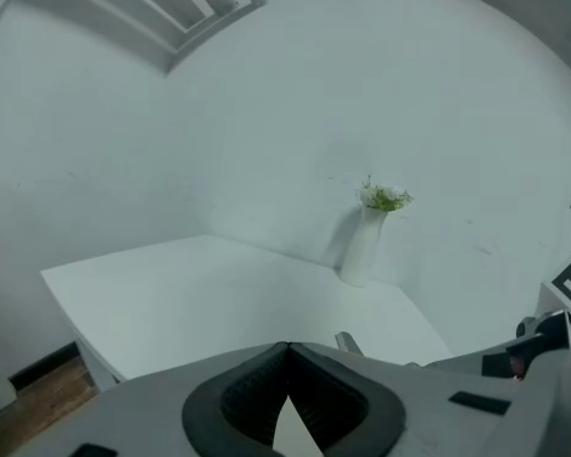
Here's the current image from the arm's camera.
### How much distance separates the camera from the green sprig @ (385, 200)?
About 17.7 inches from the camera.

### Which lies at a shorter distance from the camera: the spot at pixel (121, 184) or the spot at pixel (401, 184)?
The closer one is the spot at pixel (401, 184).

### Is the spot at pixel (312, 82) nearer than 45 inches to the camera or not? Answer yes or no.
Yes

